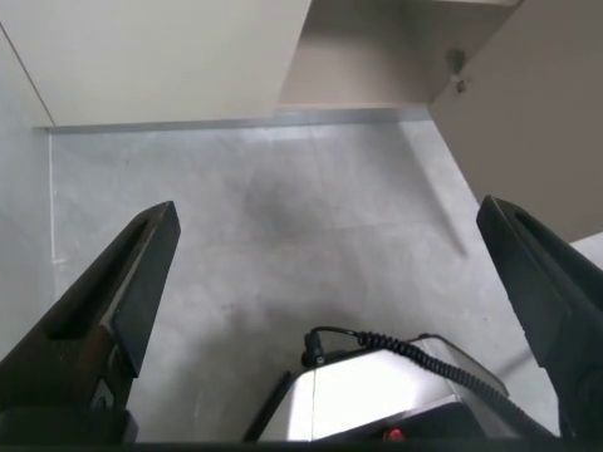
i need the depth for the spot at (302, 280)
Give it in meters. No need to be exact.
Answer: Depth: 0.84 meters.
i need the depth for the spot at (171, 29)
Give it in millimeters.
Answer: Estimated at 559 millimeters.
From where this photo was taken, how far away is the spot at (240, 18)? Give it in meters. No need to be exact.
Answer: That's 0.57 meters.
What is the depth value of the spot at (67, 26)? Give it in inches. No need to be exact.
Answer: Close to 20 inches.
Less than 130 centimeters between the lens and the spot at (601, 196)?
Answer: yes
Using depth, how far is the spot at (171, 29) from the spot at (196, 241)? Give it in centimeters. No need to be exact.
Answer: ~39 centimeters
